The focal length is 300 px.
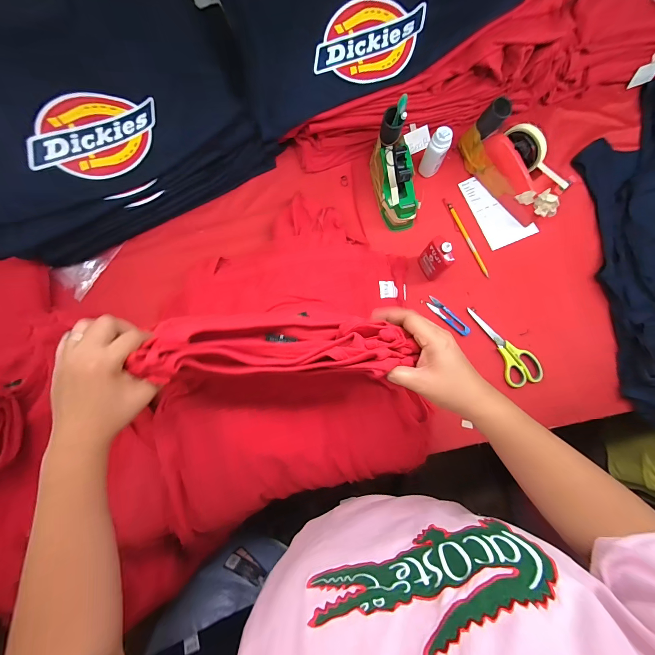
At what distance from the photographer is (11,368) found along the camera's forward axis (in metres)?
0.532

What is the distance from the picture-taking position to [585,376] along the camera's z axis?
0.584 metres

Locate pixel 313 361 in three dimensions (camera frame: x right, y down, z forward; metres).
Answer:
(-0.016, 0.041, 0.358)

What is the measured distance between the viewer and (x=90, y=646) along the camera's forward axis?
271 millimetres

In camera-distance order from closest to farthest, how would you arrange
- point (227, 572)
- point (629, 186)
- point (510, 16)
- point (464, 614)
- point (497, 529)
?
point (464, 614) → point (497, 529) → point (510, 16) → point (629, 186) → point (227, 572)

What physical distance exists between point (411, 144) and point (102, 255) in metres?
0.709

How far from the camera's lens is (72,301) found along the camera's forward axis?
0.615 m

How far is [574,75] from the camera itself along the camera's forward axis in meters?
0.619

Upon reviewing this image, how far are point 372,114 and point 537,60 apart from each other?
1.003ft

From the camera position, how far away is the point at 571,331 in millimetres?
610

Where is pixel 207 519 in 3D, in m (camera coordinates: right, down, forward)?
(-0.210, 0.336, 0.520)

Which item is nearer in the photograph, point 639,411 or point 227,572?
point 639,411

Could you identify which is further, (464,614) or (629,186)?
(629,186)

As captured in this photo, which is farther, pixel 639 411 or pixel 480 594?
pixel 639 411

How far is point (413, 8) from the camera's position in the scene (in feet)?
1.796

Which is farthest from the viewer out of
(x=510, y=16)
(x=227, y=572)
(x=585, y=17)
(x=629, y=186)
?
(x=227, y=572)

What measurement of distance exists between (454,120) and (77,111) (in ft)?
2.377

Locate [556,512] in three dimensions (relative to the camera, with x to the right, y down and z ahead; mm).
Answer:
(258, 209, 335)

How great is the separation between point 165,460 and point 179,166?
546 mm

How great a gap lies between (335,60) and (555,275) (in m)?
0.608

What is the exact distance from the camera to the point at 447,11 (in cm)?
53.3

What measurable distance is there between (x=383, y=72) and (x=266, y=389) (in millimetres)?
623

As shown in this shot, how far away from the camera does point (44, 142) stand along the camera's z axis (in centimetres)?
50.2
